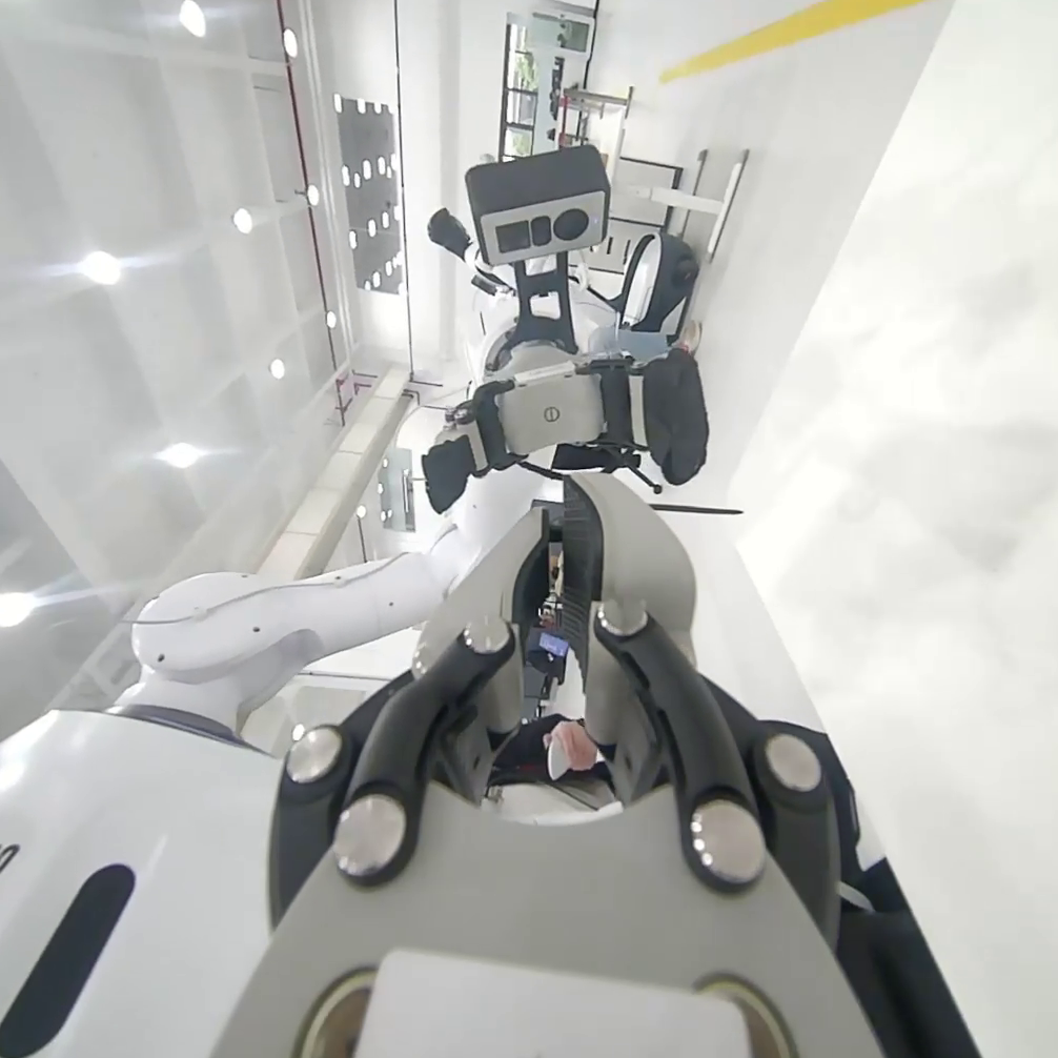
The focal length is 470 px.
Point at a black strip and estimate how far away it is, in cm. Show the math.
Location: (62, 970)
Edges: (43, 951), (88, 976)
Size in the image = √((88 − 43)² + (976 − 951)²) = 51 px
True size ≈ 2.6 cm
Depth = focal length × true size / size in the image = 470 × 2.6 / 51 = 24.0 cm
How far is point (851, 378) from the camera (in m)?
0.406
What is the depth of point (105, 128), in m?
3.597
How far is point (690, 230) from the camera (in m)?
2.873
